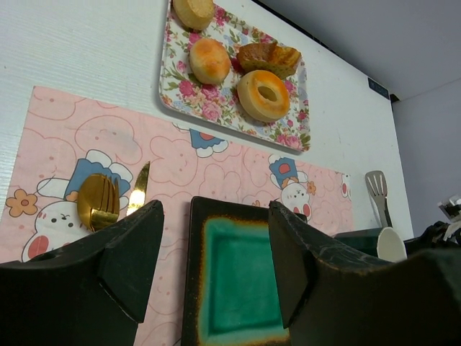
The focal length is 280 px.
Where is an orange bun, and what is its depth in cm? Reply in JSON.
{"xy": [210, 60], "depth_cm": 39.6}
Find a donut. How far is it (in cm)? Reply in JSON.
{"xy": [263, 95], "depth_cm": 46.3}
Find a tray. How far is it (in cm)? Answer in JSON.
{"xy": [180, 86], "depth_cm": 40.3}
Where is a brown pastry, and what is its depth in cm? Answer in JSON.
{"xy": [269, 57], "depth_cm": 43.7}
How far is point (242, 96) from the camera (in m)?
0.436
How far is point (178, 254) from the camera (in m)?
0.348
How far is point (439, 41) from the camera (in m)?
0.640
